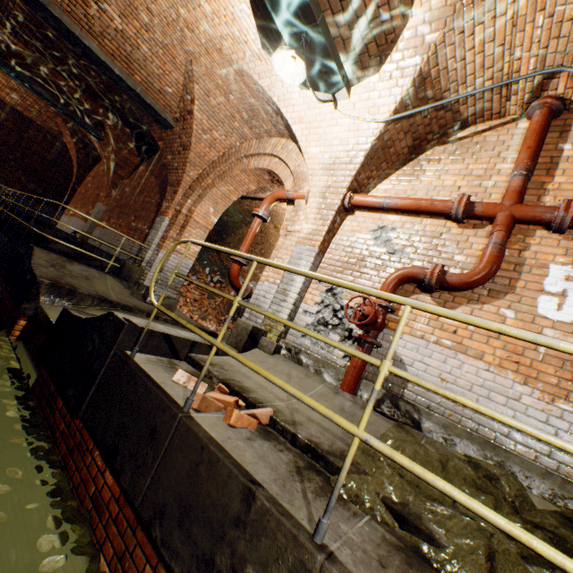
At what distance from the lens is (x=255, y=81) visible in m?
5.08

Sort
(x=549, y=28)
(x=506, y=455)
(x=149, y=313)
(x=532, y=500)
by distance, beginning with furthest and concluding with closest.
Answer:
1. (x=149, y=313)
2. (x=549, y=28)
3. (x=506, y=455)
4. (x=532, y=500)

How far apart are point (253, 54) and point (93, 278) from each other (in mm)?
5477

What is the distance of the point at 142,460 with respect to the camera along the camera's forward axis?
7.02 ft

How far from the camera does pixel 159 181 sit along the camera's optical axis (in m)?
9.27

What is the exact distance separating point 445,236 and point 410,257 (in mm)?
502

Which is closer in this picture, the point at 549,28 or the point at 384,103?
the point at 549,28

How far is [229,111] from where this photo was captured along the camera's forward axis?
6.41 metres

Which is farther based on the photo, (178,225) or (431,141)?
(178,225)

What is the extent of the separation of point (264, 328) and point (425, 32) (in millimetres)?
4303

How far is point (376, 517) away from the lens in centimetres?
189

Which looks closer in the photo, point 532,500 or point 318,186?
point 532,500

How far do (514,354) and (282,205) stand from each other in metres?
7.89

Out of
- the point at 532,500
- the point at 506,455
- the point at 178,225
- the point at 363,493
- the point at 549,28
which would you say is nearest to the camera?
the point at 363,493

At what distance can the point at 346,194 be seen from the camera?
4613mm

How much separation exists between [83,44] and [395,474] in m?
8.62

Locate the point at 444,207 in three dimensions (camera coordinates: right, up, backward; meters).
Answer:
(2.09, 1.05, -3.80)

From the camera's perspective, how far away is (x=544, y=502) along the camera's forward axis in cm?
241

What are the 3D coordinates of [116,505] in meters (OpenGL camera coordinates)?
(-1.31, -1.69, -2.21)

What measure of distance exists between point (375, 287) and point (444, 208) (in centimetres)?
137

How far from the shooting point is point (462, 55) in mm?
3373

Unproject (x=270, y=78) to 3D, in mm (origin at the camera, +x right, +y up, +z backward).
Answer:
(-263, 3497, -4812)

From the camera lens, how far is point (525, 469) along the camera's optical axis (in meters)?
2.62
